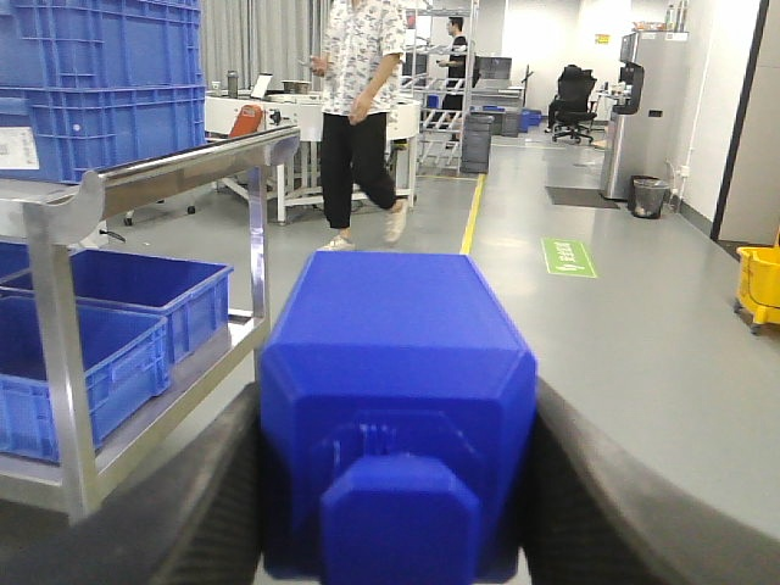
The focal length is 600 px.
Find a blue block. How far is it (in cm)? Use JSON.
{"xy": [394, 356], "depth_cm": 9.8}
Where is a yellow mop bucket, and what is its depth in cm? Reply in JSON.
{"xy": [759, 262], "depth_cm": 283.5}
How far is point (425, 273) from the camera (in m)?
0.137
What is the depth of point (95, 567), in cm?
6.3
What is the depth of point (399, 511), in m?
0.083
